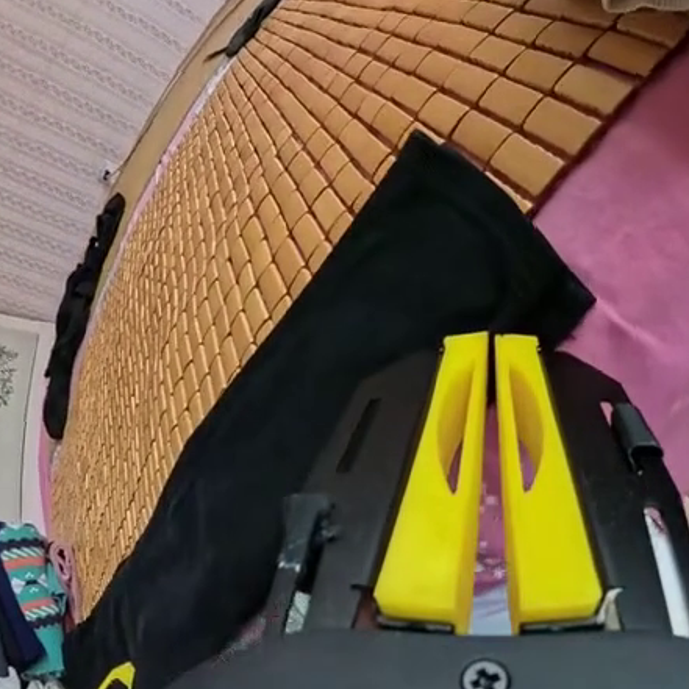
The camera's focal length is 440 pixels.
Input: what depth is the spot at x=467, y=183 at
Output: 0.197 m.
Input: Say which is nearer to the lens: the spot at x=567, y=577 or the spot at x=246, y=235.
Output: The spot at x=567, y=577.
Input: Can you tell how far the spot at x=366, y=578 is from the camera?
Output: 0.063 m.
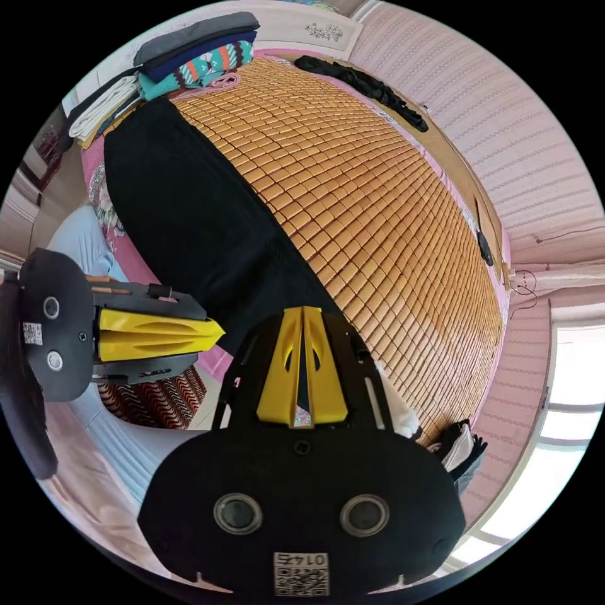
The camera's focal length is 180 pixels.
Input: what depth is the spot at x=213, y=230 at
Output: 0.228 m.
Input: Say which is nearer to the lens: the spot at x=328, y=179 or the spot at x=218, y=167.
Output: The spot at x=218, y=167.
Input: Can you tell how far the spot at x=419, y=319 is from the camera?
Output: 0.334 m.
